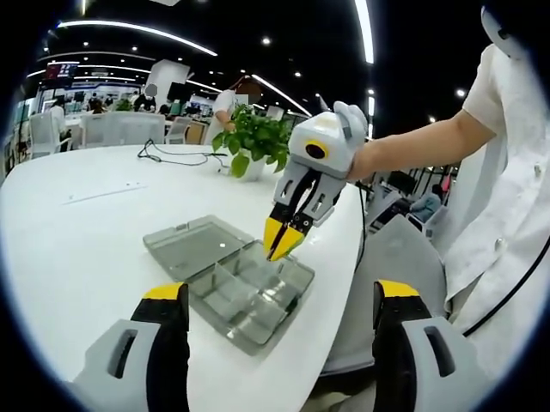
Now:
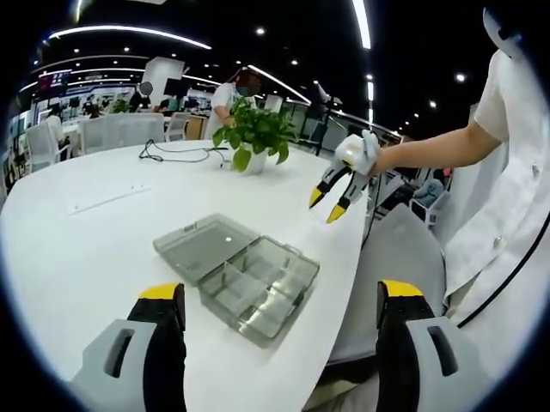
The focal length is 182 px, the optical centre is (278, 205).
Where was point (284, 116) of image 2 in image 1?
[285, 124]
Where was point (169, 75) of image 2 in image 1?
[174, 79]
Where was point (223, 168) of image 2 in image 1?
[221, 173]
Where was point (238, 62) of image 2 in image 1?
[242, 71]
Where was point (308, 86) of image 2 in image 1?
[309, 99]
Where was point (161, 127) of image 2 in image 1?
[161, 129]
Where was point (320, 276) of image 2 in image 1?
[314, 284]
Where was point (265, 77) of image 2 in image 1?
[268, 88]
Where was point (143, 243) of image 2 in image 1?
[134, 239]
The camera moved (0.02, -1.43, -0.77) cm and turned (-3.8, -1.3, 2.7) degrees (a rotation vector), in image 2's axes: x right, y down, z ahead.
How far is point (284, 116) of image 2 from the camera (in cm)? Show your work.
In image 1: (285, 124)
Lens distortion: too large to triangulate
Depth ≈ 67.7 cm
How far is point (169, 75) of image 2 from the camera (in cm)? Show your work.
In image 1: (174, 79)
Lens distortion: too large to triangulate
Depth ≈ 347.7 cm
